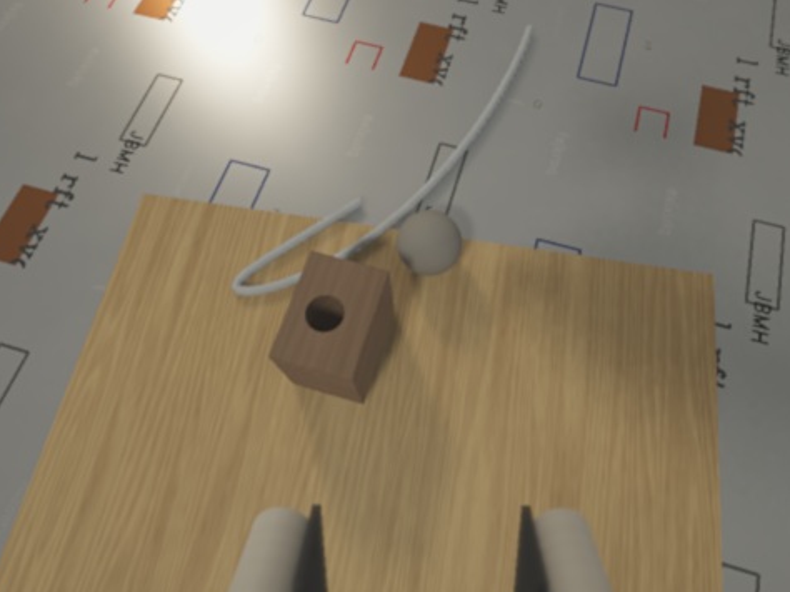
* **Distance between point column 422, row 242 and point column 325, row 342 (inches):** 3.3
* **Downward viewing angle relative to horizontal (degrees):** 68
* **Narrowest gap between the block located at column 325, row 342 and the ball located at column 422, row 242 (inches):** 0.9
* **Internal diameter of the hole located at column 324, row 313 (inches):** 0.8
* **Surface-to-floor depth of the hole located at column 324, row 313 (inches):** 1.3
